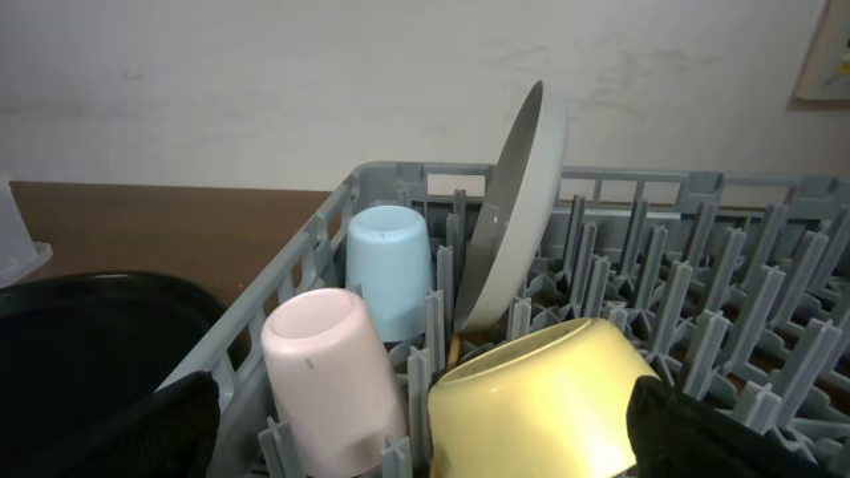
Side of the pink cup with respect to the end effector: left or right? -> left
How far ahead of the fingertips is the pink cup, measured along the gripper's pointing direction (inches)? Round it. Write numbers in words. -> four inches
